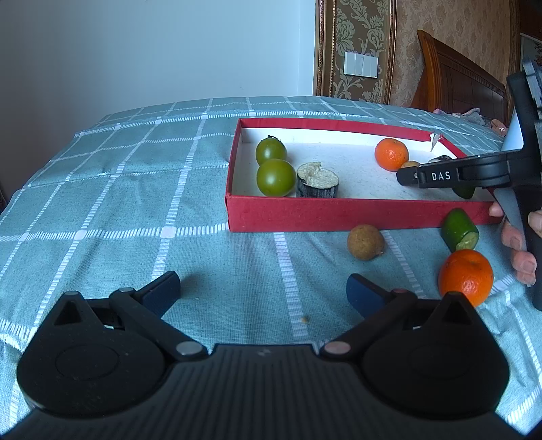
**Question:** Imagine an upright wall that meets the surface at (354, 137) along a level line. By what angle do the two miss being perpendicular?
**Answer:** about 67 degrees

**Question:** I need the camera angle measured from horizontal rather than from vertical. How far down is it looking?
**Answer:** about 40 degrees

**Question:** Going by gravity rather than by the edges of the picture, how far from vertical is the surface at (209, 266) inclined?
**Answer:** about 90 degrees

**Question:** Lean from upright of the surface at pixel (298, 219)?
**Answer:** about 6 degrees

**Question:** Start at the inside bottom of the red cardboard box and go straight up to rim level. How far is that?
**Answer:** about 1.2in

